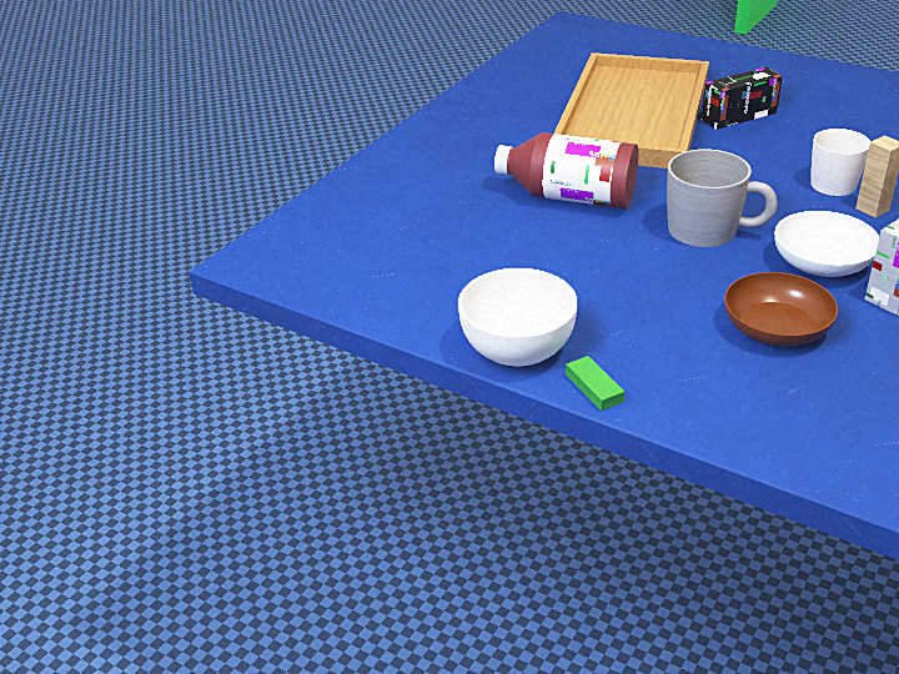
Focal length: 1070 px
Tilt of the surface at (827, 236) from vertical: 51°
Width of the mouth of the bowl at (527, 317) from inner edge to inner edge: 9.5 centimetres
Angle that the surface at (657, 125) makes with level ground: 0°
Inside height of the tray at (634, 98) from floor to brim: 1.3 centimetres
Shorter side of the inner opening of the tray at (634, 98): 13.3 centimetres
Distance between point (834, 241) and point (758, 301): 13.0 centimetres
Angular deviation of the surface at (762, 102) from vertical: 0°
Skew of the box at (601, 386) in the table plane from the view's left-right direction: 63°
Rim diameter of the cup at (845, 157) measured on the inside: 5.4 centimetres
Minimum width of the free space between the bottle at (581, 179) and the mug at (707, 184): 4.0 centimetres
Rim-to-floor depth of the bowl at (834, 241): 2.7 centimetres
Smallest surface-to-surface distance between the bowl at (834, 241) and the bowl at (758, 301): 2.3 centimetres
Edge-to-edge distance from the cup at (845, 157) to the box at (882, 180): 1.8 centimetres
